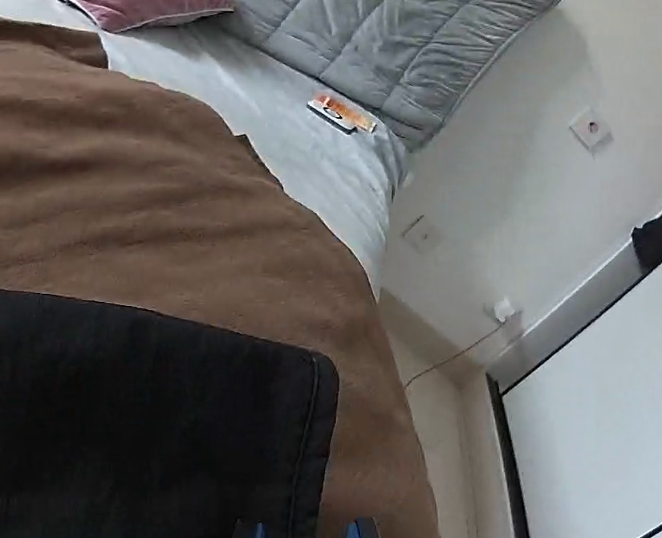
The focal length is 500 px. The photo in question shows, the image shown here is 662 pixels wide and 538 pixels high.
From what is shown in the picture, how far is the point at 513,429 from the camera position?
1207 mm

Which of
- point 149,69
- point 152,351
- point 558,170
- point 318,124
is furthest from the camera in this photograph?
point 558,170

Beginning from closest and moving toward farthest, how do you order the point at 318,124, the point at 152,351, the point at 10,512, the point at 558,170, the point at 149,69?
the point at 10,512, the point at 152,351, the point at 149,69, the point at 318,124, the point at 558,170

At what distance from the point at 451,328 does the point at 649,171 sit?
2.428ft

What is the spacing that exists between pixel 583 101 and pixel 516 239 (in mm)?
421

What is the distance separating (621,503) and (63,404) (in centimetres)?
101.1

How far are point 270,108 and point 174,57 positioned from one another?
0.540ft

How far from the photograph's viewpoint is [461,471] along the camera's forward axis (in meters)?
1.149

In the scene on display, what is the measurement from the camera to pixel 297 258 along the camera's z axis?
10.43 inches

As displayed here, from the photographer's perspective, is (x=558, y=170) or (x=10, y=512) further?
(x=558, y=170)

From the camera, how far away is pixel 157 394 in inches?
4.78

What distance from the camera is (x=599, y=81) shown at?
3.486 ft

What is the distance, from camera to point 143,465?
0.111 metres

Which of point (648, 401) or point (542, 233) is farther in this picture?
point (542, 233)

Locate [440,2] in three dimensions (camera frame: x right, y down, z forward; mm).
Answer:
(238, -604, 966)

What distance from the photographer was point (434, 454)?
3.717 feet

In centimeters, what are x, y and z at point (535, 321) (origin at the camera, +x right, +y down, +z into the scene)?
(58.5, 12.5, 133.7)

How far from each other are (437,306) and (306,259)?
113.8 cm

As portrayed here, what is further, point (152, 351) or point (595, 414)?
point (595, 414)

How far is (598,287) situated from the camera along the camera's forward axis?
125.4 cm

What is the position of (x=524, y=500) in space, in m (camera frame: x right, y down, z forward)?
(0.465, 0.513, 1.006)

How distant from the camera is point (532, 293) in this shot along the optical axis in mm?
1315

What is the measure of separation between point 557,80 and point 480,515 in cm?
108.4
